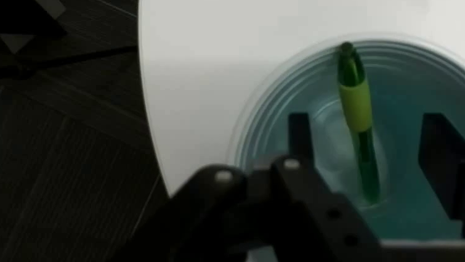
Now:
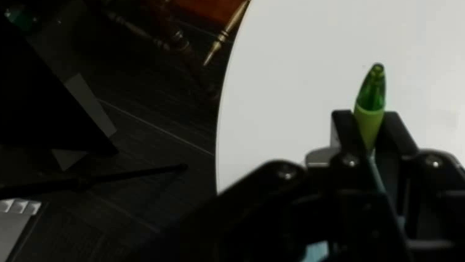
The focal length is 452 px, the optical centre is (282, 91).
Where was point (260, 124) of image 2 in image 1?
[195, 8]
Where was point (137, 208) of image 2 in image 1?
[98, 90]
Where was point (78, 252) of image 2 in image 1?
[43, 135]
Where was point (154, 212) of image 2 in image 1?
[117, 94]
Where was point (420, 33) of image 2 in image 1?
out of view
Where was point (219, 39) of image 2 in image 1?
out of view
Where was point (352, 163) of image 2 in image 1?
on the gripper
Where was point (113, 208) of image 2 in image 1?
[73, 91]
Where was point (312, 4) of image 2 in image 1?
out of view
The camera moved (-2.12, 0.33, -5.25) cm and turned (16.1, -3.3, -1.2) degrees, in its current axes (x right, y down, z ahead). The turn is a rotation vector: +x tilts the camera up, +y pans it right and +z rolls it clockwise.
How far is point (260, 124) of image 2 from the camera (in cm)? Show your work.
In image 1: (195, 8)
Lens distortion: small
Corrected for the turn = (195, 8) rotated by (-16.1, 3.3, 1.2) degrees = (223, 135)
Parallax in x = 223 - 260 = -37 px
Pixels from centre = 223 - 282 = -59 px
Depth = (focal length * move right - pixels from centre * move ahead) / parallax = (452 * (-2.12) - (-59) * (-5.25)) / (-37) = (-958.24 - 309.75) / (-37) = -1267.99 / (-37) = 34.3 cm
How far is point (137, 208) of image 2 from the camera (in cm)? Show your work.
In image 1: (98, 90)
Lens distortion: small
Corrected for the turn = (98, 90) rotated by (-16.1, 3.3, 1.2) degrees = (120, 215)
Parallax in x = 120 - 137 = -17 px
Pixels from centre = 120 - 282 = -162 px
Depth = (focal length * move right - pixels from centre * move ahead) / parallax = (452 * (-2.12) - (-162) * (-5.25)) / (-17) = (-958.24 - 850.5) / (-17) = -1808.74 / (-17) = 106.4 cm
